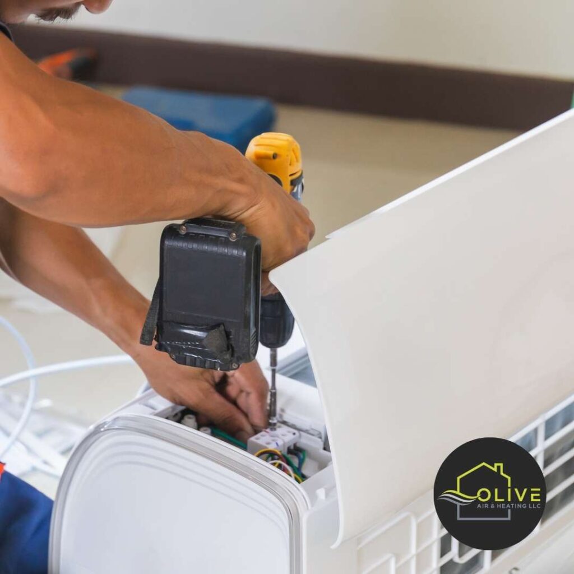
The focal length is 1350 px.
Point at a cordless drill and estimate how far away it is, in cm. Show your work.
Position in the image: (291, 181)
Endpoints: (272, 429), (279, 133)
Span in pixels = sqrt((279 - 272)**2 + (429 - 133)**2) = 296 px
True span ~ 25.2 cm
Depth = focal length * true span / span in pixels = 1350 * 25.2 / 296 = 114.9 cm
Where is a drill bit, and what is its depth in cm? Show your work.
Position in the image: (273, 389)
Endpoints: (272, 430), (273, 348)
Span in pixels = sqrt((273 - 272)**2 + (430 - 348)**2) = 82 px
True span ~ 7.1 cm
Depth = focal length * true span / span in pixels = 1350 * 7.1 / 82 = 116.9 cm
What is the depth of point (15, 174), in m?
0.90
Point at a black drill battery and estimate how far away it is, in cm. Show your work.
Position in the image: (207, 294)
Endpoints: (203, 367), (210, 218)
Span in pixels = sqrt((210 - 203)**2 + (367 - 218)**2) = 149 px
True span ~ 11.0 cm
Depth = focal length * true span / span in pixels = 1350 * 11.0 / 149 = 99.7 cm
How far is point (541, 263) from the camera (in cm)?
103.5
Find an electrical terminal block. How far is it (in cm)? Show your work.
Position in the image: (273, 439)
Endpoints: (247, 445), (300, 434)
Span in pixels = sqrt((300 - 247)**2 + (445 - 434)**2) = 54 px
True span ~ 4.5 cm
Depth = focal length * true span / span in pixels = 1350 * 4.5 / 54 = 112.5 cm
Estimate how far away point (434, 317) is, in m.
0.97
